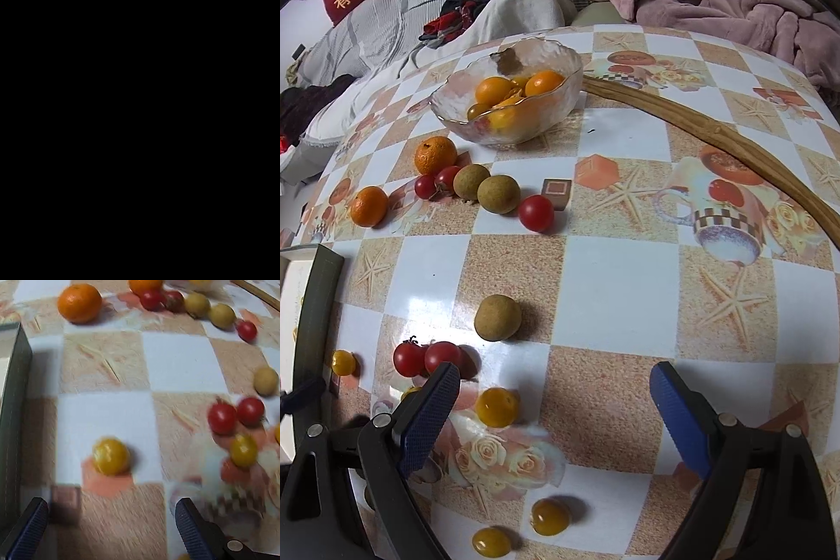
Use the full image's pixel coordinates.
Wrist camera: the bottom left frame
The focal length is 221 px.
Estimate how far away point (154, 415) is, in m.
0.149
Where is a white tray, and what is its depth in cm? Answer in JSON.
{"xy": [7, 398], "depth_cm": 11.6}
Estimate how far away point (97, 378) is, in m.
0.157
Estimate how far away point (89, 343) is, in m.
0.169
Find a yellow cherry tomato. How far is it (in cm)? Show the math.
Pixel: (111, 456)
Edges: (91, 457), (131, 455)
Apparent size = √((131 − 91)² + (457 − 455)²) = 40 px
Physical size ≈ 2.3 cm
Depth = focal length × physical size / apparent size = 221 × 2.3 / 40 = 12.7 cm
